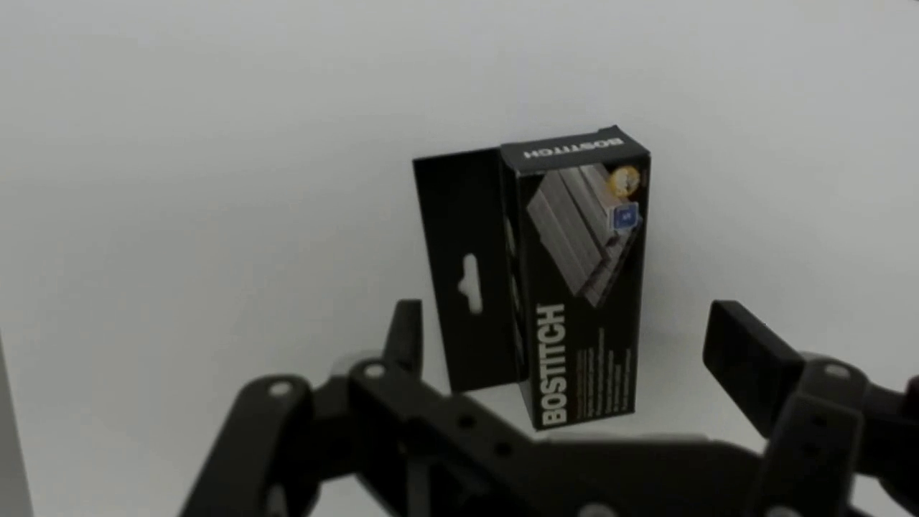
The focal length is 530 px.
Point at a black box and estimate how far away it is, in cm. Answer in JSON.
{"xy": [534, 205], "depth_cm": 16.5}
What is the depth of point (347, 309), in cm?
20.6
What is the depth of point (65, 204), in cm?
17.4
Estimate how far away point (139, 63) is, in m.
0.156
